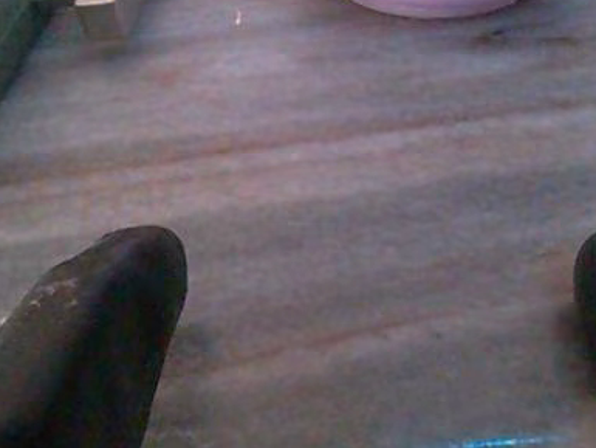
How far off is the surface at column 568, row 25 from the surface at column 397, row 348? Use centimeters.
12.0 centimetres
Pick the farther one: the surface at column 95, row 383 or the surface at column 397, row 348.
the surface at column 397, row 348
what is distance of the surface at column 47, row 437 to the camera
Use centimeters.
6.2 centimetres
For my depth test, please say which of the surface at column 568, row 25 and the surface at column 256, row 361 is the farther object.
the surface at column 568, row 25
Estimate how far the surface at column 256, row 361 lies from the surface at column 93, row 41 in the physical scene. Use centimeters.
11.5 centimetres
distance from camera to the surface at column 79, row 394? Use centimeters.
6.7 centimetres
